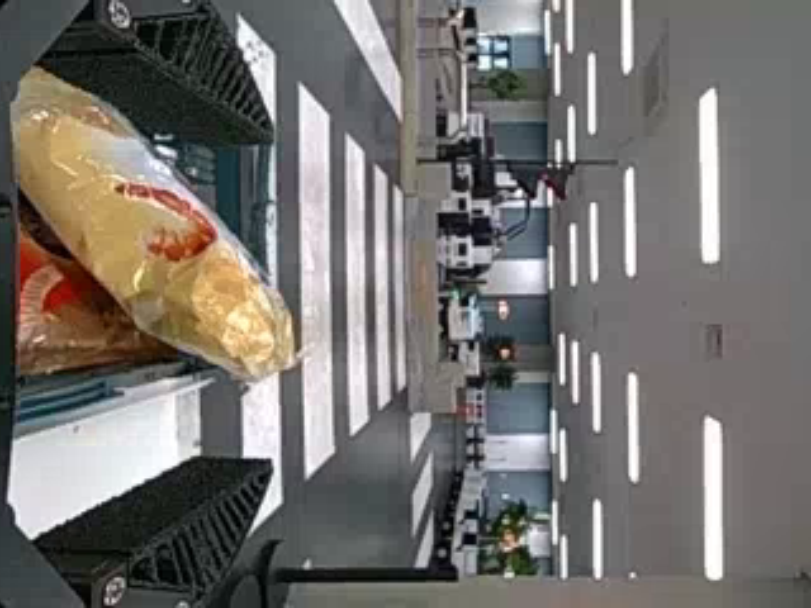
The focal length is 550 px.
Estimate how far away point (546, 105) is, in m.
12.939
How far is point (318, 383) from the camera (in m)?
3.323
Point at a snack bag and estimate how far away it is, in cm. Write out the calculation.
Pixel: (135, 226)
Endpoints: (94, 278), (188, 192)
Apparent span = √((188 - 94)² + (278 - 192)²) = 127 px
True span ≈ 6.4 cm
Depth = focal length × true span / apparent span = 550 × 6.4 / 127 = 27.7 cm
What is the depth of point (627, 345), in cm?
684.0
